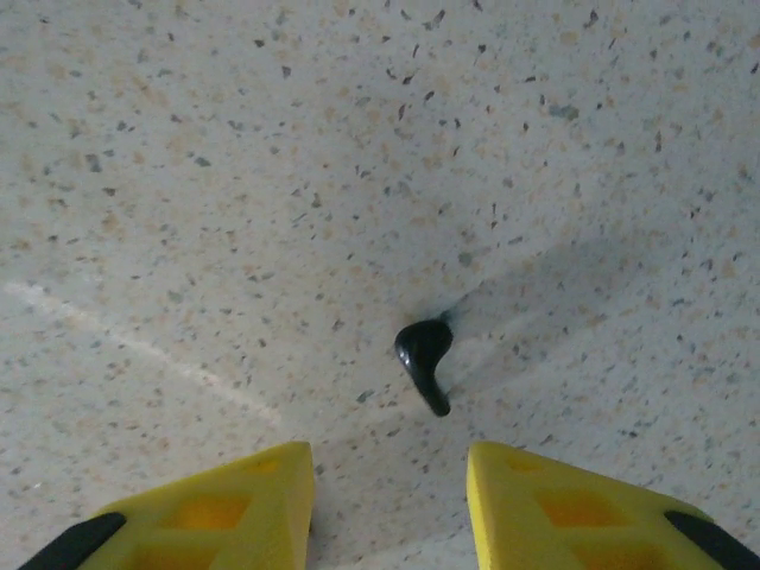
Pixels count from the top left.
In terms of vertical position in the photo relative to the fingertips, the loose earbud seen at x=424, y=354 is further up.
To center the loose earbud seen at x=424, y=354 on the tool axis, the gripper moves 1.0cm right and 0.1cm up.
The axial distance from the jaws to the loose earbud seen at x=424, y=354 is 3.7cm.
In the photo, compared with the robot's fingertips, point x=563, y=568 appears lower.
